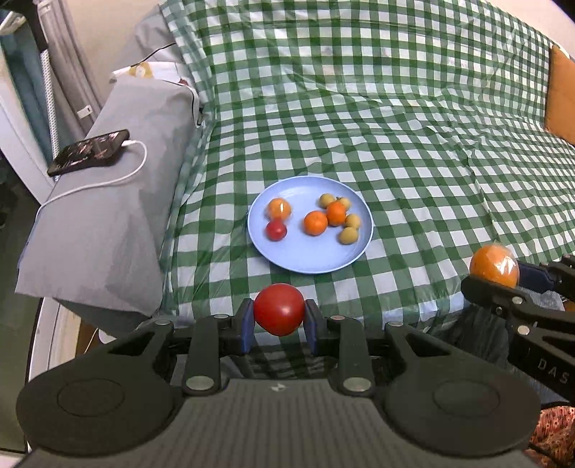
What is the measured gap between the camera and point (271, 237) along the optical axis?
0.402 meters

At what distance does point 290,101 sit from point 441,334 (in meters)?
0.637

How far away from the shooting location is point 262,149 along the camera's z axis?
1.775 feet

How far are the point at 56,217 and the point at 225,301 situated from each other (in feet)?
0.879

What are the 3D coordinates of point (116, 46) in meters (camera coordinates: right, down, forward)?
(-0.588, -0.697, 0.638)

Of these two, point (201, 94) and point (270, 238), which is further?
point (201, 94)

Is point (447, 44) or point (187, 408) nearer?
point (187, 408)

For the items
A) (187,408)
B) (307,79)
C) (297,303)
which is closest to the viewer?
(187,408)

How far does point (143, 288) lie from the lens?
312mm

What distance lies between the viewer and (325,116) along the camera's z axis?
0.619m

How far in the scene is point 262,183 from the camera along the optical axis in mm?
489

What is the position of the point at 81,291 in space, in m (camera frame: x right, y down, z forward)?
(-0.218, 0.057, 0.230)

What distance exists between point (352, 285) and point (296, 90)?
0.540 metres

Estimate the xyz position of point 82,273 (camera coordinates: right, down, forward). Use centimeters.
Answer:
(-22.1, 3.8, 23.8)

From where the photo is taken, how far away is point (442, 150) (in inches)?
20.97

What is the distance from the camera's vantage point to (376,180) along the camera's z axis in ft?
1.592

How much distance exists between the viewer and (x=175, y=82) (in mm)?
531

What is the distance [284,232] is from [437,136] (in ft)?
1.598

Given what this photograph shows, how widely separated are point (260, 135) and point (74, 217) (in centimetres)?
43.6

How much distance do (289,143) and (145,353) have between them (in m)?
0.548

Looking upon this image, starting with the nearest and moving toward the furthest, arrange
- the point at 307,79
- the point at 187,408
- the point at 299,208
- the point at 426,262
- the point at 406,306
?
the point at 187,408
the point at 406,306
the point at 426,262
the point at 299,208
the point at 307,79

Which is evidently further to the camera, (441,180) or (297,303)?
(441,180)

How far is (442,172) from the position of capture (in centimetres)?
49.0
